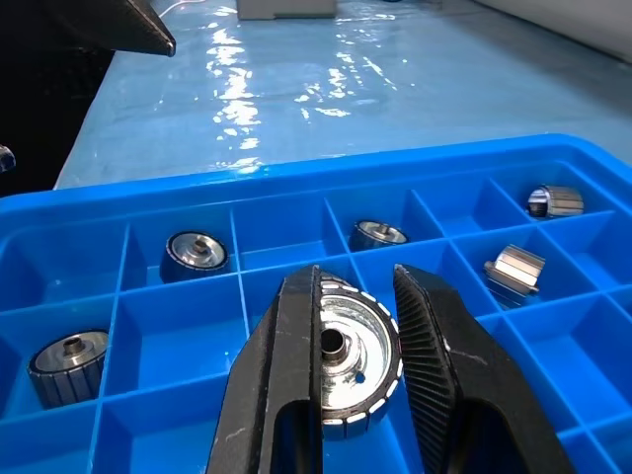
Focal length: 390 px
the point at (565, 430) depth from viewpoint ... 13.9 cm
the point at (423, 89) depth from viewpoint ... 46.4 cm
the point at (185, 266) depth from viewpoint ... 19.6 cm
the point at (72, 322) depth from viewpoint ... 17.5 cm
